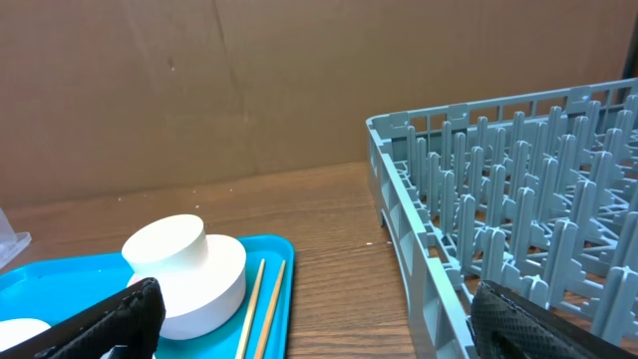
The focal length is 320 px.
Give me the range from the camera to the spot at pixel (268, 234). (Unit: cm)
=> Roughly 45.4 cm.
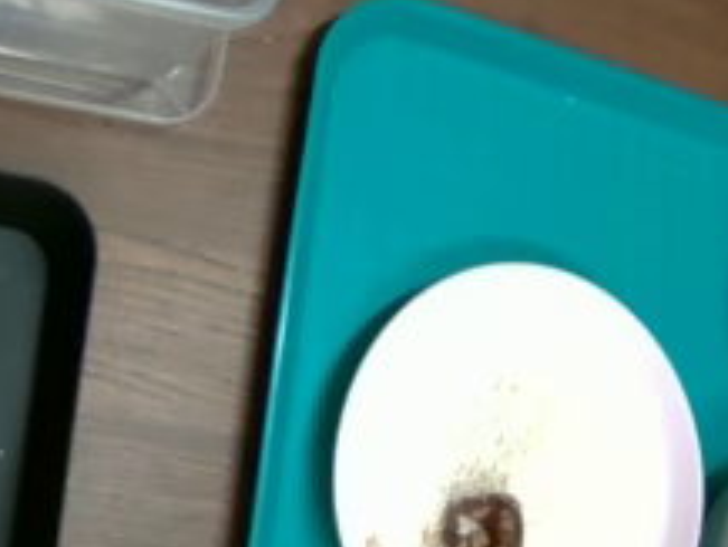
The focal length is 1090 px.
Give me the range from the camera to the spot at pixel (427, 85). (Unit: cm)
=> Roughly 50.4 cm.
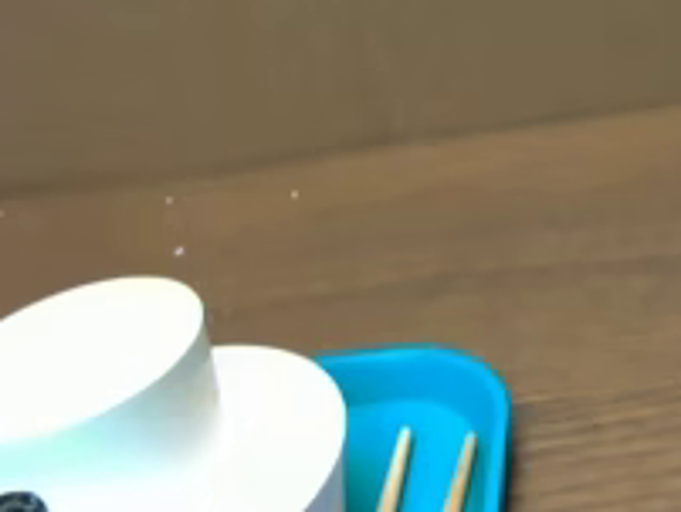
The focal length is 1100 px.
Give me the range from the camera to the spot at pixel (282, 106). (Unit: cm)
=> Roughly 65.4 cm.
